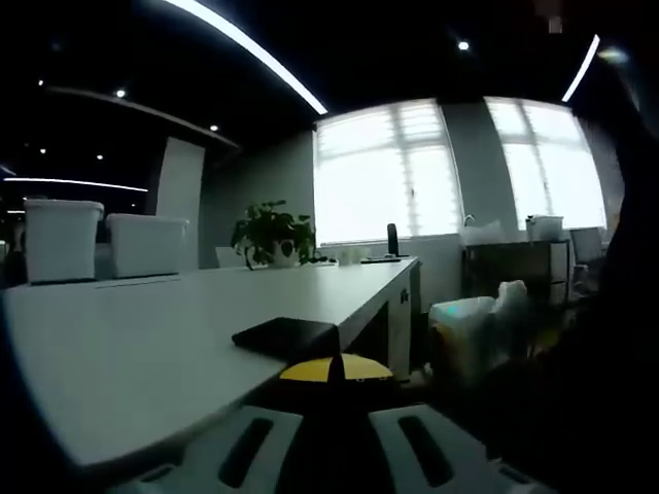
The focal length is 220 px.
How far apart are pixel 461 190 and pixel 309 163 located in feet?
6.517

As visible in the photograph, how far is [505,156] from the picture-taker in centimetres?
181.1

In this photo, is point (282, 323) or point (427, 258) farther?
point (427, 258)

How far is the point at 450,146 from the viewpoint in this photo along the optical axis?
2093 mm

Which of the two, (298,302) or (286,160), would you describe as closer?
(298,302)

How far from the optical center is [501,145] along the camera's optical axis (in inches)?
71.39

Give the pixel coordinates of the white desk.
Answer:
(144, 351)

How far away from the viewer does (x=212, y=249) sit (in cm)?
356.1

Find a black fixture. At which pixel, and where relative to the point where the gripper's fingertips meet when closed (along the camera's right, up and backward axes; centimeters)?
(286, 333), offset (-2.8, 0.0, 0.2)

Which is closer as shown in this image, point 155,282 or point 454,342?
point 454,342

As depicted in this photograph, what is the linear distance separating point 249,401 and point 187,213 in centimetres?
331.4

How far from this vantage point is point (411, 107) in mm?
2264

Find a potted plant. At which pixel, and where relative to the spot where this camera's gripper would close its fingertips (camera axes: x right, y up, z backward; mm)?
(273, 235), offset (-286, 122, -839)

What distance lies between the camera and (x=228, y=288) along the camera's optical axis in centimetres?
36.0

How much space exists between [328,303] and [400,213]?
2.304 metres

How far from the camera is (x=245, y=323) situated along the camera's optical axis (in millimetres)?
160

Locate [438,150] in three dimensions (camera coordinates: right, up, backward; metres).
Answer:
(1.200, 1.183, -2.167)

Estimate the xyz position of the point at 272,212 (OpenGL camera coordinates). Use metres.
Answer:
(-0.318, 0.190, -1.031)

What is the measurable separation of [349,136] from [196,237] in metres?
2.587

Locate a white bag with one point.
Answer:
(476, 322)

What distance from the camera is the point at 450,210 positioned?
213.7 centimetres
